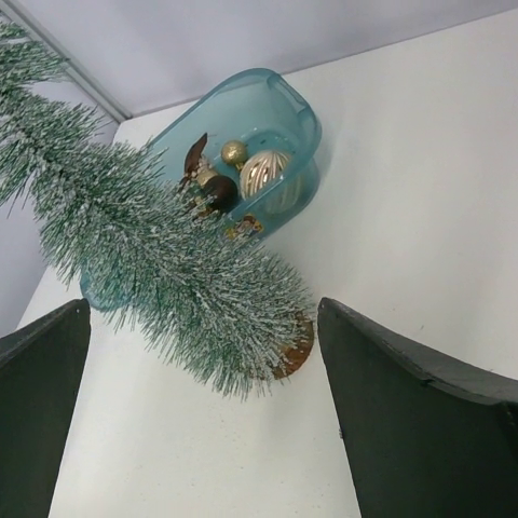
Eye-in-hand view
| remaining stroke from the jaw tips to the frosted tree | 10 cm. |
